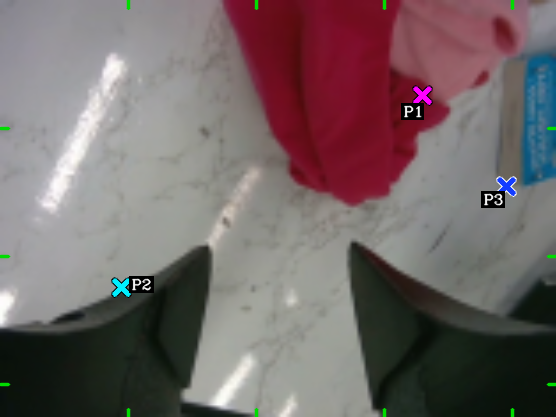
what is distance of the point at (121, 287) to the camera Estimated at 31.6 cm.
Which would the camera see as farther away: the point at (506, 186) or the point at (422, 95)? The point at (506, 186) is further away.
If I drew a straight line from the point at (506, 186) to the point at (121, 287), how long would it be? Just about 44.1 cm.
